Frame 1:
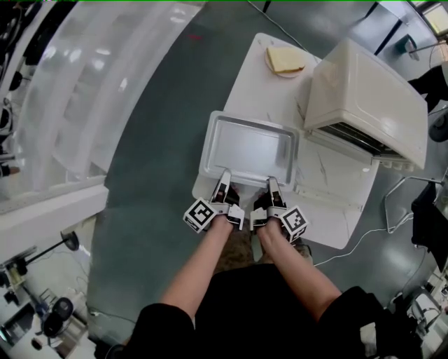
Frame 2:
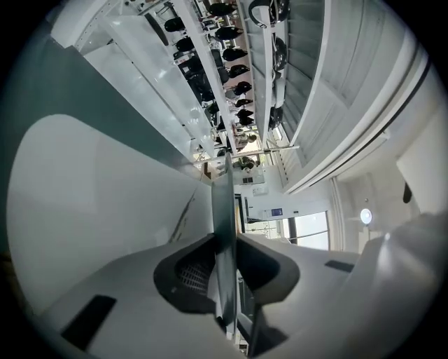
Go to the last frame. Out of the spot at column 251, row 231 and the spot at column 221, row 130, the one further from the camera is the spot at column 251, row 231.
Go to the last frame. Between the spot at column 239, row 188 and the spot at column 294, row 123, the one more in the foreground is the spot at column 294, row 123.
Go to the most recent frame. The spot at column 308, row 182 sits 8.5 ft from the camera.
